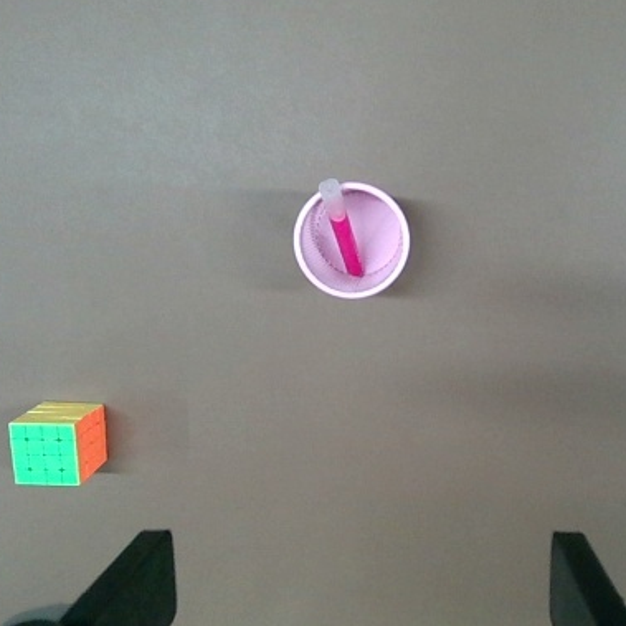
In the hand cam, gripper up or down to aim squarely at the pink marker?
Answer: Up
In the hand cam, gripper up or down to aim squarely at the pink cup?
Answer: Up
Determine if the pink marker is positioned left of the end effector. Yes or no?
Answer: Yes
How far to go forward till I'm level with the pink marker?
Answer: 32.6 centimetres
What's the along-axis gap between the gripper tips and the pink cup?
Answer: 42.8 centimetres
